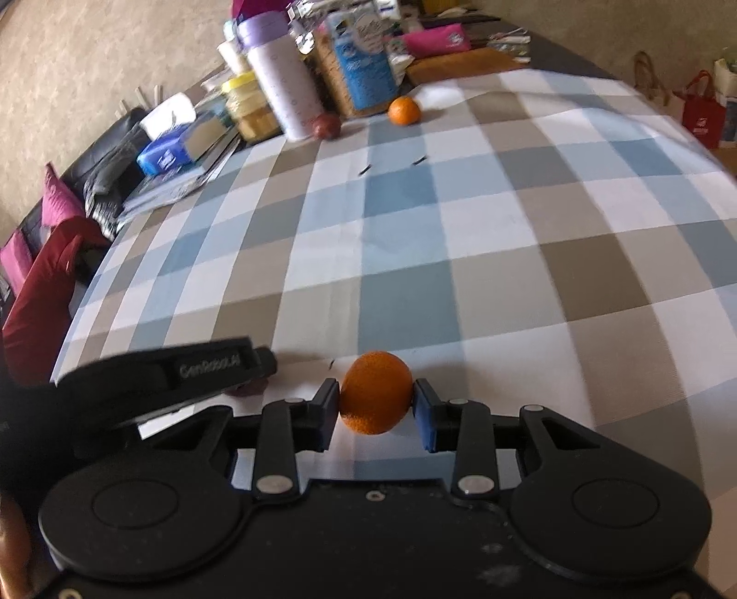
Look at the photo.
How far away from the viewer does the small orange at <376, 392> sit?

Maybe 128 millimeters.

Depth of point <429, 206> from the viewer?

Maybe 267 millimeters.

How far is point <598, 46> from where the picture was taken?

That's 1000 millimeters.

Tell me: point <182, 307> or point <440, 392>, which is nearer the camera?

Point <440, 392>.

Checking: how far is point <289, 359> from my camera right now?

It's about 219 millimeters away.

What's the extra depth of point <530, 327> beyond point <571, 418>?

By about 37 millimeters.

